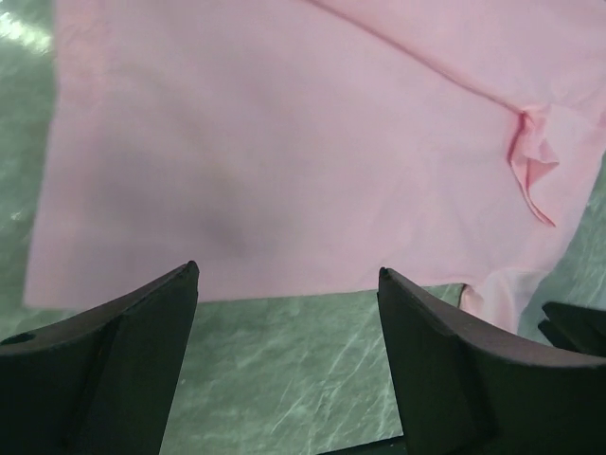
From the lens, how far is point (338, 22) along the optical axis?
0.229 m

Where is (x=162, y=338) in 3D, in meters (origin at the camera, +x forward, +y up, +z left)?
(0.112, -0.033, 0.042)

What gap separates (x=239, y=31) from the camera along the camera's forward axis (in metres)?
0.199

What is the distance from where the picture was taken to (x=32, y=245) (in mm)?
174

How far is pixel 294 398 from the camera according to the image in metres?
0.296

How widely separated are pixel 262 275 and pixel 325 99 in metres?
0.122

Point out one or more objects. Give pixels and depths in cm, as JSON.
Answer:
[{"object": "pink cloth", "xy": [284, 142], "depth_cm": 23.1}]

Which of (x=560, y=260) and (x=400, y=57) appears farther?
(x=560, y=260)

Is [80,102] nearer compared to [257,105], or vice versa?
[80,102]

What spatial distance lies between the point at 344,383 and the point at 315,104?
23.3 centimetres

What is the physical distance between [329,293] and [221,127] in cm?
14.7

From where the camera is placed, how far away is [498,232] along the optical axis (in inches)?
15.66

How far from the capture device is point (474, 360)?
66 millimetres

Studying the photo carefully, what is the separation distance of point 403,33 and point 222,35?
13.5 cm

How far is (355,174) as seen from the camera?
269mm

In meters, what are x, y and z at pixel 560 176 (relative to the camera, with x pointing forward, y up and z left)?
(0.435, 0.063, -0.307)

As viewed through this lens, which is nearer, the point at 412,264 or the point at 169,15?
the point at 169,15

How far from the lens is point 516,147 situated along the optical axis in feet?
1.226
